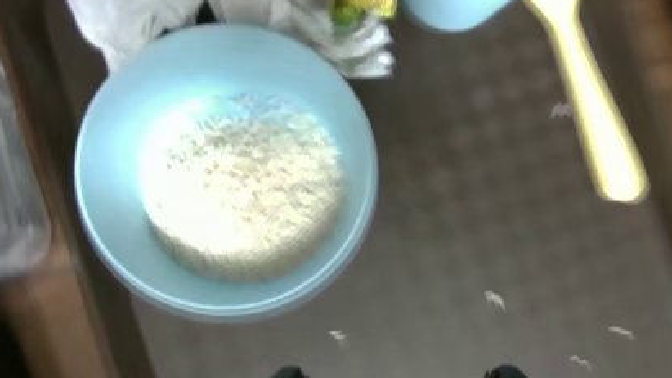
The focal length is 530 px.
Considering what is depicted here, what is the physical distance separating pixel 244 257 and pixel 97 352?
83 mm

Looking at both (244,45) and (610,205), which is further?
(610,205)

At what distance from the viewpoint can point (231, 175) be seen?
260 millimetres

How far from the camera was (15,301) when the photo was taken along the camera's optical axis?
260 millimetres

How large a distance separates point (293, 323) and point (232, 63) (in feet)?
0.412

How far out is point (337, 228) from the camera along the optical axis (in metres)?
0.246

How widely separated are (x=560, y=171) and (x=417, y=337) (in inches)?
4.59

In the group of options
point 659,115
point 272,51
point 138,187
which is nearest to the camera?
point 272,51

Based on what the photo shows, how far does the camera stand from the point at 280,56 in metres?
0.235

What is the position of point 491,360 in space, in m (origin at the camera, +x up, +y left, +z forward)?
(-0.089, -0.080, 0.264)

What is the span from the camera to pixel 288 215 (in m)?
0.256

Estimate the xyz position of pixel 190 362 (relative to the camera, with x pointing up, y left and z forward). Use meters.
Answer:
(-0.083, 0.069, 0.260)

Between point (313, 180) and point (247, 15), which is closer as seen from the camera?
point (247, 15)

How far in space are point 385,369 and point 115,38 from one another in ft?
0.678

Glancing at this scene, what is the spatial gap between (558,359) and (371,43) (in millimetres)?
189

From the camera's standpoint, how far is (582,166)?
0.904 feet

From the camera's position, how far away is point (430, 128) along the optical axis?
27.5 cm

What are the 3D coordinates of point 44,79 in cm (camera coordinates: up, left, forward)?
(5.2, 13.7, 26.8)

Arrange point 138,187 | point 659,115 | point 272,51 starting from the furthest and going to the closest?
point 659,115, point 138,187, point 272,51

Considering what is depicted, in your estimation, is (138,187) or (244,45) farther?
(138,187)

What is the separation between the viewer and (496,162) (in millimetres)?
274

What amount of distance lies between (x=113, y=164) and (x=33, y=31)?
8.9 cm

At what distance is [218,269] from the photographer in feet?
0.827
